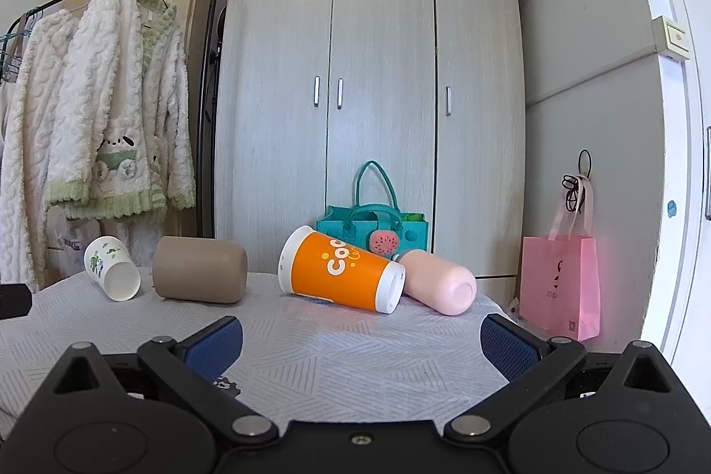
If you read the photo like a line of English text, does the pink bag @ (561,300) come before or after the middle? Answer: after
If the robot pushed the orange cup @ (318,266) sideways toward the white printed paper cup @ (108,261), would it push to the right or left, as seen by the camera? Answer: left
